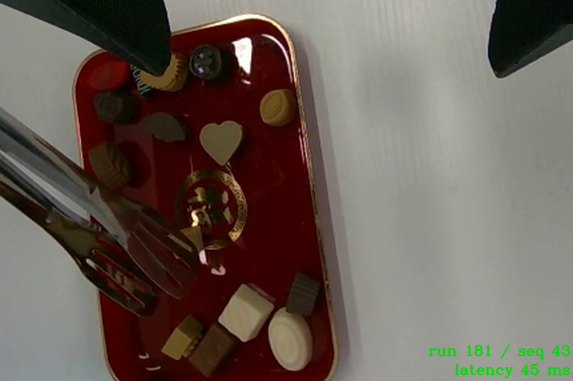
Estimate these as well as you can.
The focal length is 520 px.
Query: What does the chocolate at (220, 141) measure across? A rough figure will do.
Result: around 27 millimetres
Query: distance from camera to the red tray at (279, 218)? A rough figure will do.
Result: around 339 millimetres
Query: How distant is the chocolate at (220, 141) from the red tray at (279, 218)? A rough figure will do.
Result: around 63 millimetres
